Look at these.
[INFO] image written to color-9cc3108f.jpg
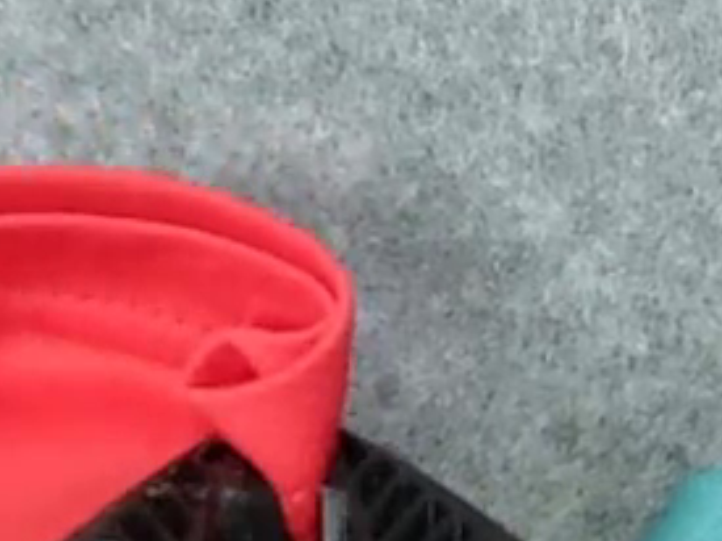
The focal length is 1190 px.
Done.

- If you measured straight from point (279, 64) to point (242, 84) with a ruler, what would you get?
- 5 mm
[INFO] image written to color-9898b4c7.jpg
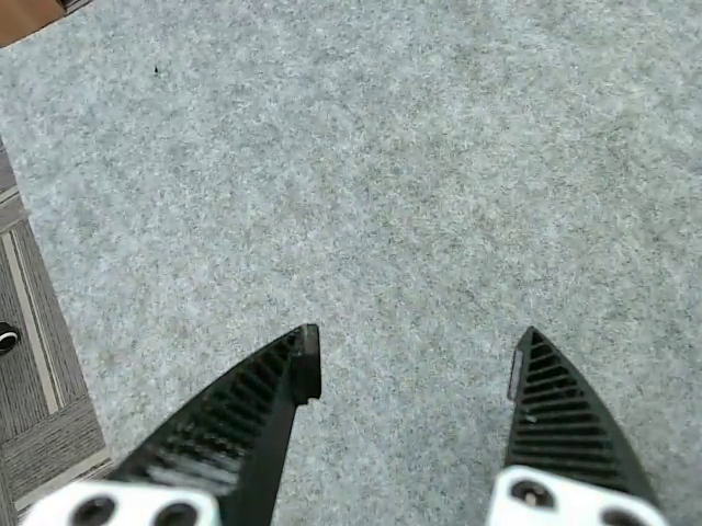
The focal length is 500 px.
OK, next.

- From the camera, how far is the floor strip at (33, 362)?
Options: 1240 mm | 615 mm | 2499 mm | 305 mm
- 1240 mm
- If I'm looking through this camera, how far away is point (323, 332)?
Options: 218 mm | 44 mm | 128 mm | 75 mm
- 218 mm
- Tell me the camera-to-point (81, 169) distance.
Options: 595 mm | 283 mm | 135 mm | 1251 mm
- 283 mm
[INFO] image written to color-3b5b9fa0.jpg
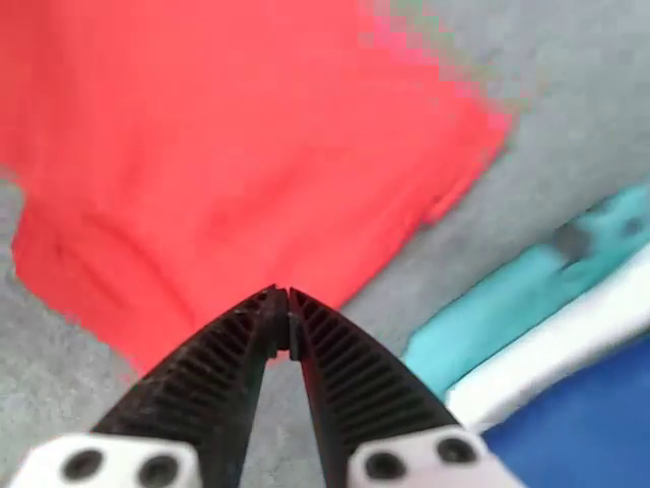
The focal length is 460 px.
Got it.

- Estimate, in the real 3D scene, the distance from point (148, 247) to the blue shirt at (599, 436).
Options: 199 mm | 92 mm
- 199 mm
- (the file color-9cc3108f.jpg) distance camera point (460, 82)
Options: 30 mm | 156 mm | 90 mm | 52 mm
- 156 mm
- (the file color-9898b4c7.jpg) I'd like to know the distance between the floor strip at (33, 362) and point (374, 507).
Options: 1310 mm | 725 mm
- 1310 mm
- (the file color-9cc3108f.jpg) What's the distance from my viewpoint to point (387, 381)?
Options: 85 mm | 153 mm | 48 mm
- 153 mm
